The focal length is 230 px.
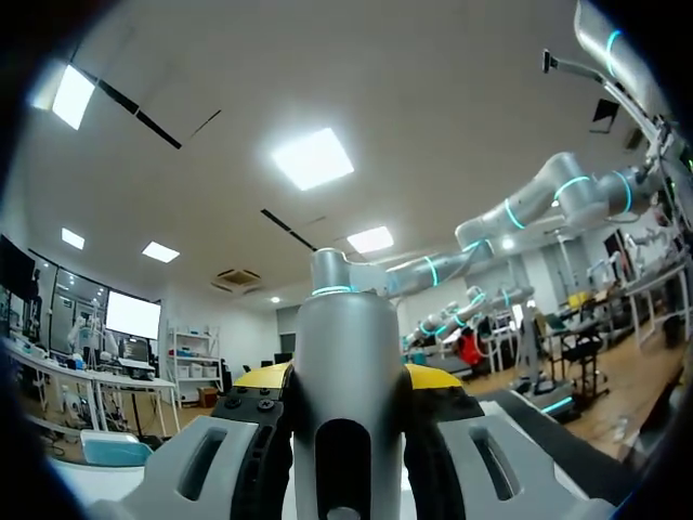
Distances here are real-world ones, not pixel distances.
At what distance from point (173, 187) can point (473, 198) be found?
3677mm

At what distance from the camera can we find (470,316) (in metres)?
1.392

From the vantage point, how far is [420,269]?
0.670 meters

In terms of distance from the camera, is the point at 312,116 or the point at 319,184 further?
the point at 319,184

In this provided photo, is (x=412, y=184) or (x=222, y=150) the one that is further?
(x=412, y=184)

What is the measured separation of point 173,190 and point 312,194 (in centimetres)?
160.5

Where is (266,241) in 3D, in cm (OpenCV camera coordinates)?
(-121.8, -39.0, 311.4)

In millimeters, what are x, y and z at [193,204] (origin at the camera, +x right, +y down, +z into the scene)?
(-1831, -740, 2111)

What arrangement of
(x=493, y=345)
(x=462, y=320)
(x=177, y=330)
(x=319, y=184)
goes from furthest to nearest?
(x=493, y=345), (x=177, y=330), (x=319, y=184), (x=462, y=320)

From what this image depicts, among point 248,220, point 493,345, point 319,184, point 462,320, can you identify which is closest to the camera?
point 462,320

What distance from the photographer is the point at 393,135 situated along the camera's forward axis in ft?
5.923

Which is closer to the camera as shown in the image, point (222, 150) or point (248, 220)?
point (222, 150)

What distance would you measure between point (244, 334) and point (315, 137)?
5101mm

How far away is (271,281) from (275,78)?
12.461 feet

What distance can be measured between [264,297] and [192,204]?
336.2 centimetres

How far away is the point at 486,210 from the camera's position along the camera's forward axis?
296.0cm

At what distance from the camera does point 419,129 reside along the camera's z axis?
1.738m

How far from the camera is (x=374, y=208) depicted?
279.7 cm

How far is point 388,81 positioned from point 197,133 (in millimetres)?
1593

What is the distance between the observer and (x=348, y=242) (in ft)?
11.411

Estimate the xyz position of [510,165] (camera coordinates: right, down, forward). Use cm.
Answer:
(191.9, -124.9, 208.1)

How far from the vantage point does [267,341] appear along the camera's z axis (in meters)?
5.789

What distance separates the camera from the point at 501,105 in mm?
1367
